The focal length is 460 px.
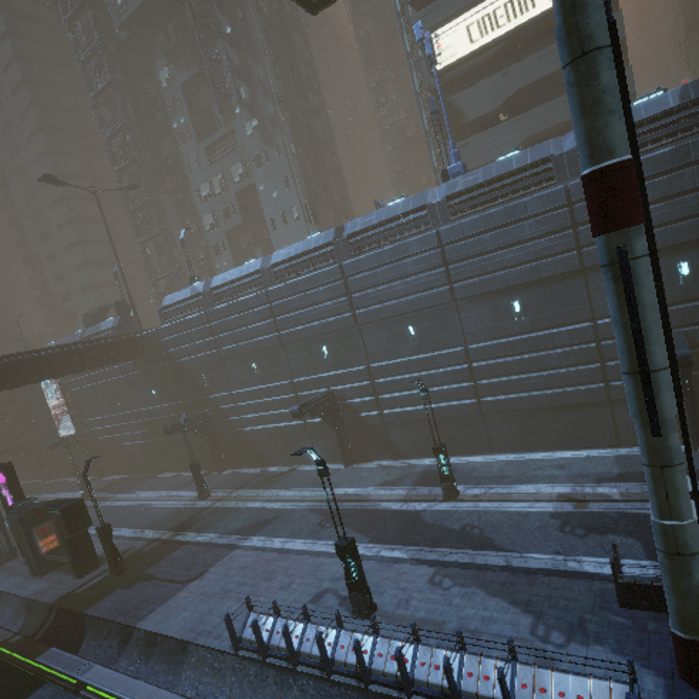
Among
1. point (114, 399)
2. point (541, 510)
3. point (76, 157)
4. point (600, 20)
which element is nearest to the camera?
point (600, 20)

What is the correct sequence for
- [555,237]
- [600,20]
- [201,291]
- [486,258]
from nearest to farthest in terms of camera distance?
[600,20]
[555,237]
[486,258]
[201,291]

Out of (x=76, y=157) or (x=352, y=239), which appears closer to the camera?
(x=352, y=239)

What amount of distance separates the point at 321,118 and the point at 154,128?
18.5 meters

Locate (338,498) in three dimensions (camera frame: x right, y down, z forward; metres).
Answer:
(-0.54, 7.78, 23.31)

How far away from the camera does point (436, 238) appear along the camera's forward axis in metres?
22.6

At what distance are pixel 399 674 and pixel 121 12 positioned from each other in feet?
191

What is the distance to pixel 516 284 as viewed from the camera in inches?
826

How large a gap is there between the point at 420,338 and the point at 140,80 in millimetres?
47393

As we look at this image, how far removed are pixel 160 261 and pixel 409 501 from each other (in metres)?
47.8

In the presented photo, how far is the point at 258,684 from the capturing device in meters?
12.8

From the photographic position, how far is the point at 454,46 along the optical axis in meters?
30.9

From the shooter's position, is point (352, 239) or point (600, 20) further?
point (352, 239)

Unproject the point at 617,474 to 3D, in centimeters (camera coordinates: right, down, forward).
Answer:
(1085, 508, 1765)

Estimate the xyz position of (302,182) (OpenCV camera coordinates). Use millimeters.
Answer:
(-4391, -15922, 45001)

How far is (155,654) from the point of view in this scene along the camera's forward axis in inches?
615

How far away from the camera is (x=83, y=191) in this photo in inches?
2622

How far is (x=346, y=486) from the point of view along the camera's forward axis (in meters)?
24.8

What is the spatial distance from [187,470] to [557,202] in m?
34.1

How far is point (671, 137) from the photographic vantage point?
17.4 metres

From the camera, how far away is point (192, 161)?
5026cm

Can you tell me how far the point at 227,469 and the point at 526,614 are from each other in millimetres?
27459

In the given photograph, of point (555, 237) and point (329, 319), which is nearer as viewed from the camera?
point (555, 237)
